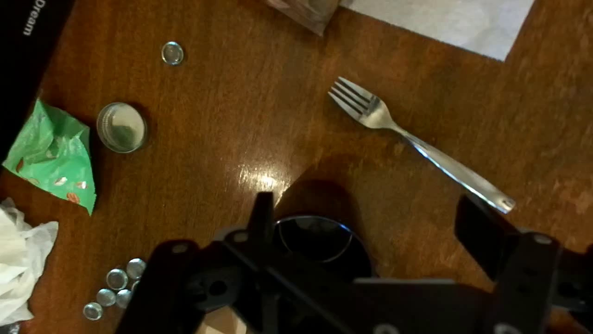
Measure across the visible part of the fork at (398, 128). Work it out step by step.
Real size: about 17.8 cm
Edge pixels: (332, 86), (514, 203)
Size in the image = sqrt((514 - 332)^2 + (203 - 86)^2) = 216 px
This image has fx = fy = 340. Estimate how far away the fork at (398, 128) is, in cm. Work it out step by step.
Depth = focal length * real size / size in the image = 340 * 17.8 / 216 = 28.0 cm
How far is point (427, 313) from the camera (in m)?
0.085
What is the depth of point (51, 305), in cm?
34.3
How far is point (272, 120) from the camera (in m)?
0.292
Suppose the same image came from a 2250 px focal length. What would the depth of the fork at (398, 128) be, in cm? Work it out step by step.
Depth = focal length * real size / size in the image = 2250 * 17.8 / 216 = 185.4 cm
